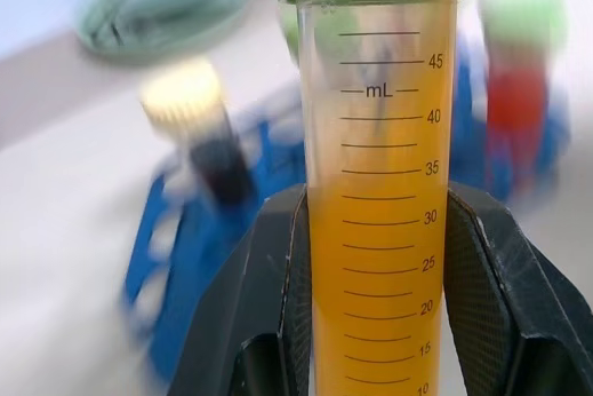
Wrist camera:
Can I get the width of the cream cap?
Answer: 3.1 centimetres.
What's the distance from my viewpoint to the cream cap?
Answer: 18.1 centimetres.
